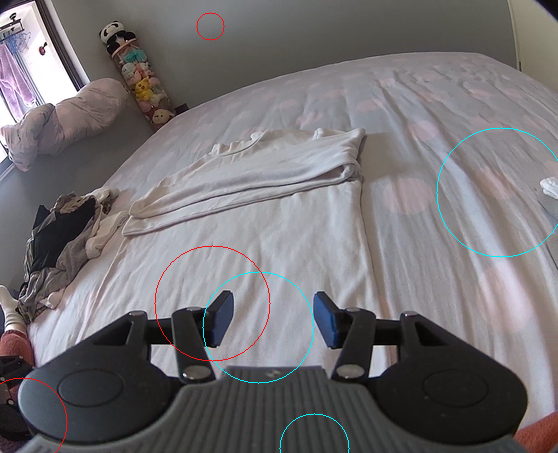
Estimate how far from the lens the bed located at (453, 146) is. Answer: About 320 millimeters
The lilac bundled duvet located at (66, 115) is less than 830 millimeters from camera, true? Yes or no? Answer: No
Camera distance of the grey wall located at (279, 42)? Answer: About 1491 millimeters
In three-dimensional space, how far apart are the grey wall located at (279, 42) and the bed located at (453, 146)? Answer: About 1712 millimeters
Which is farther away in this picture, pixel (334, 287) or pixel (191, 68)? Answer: Pixel (191, 68)
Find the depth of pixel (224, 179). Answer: About 444 millimeters
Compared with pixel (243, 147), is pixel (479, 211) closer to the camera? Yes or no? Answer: Yes
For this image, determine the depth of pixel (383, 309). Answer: About 209 millimeters
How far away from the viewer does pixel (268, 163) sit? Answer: About 459 millimeters
